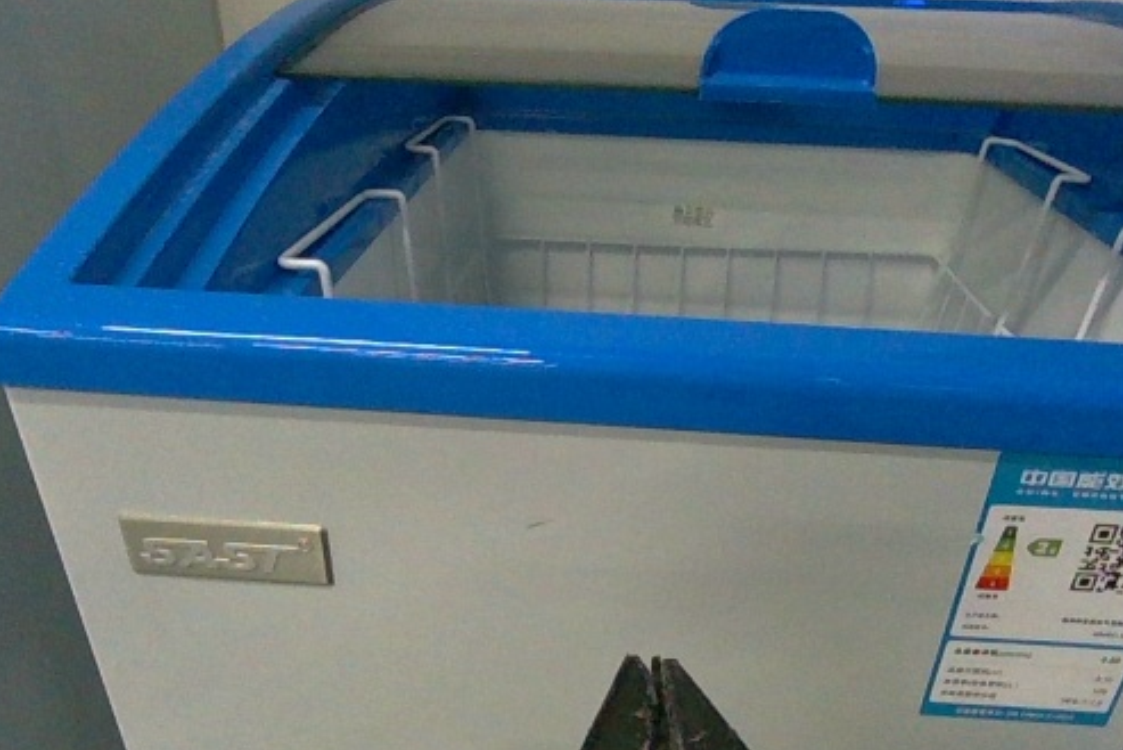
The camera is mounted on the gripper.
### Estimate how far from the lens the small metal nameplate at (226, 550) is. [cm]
29.4

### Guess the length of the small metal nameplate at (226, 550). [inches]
2.7

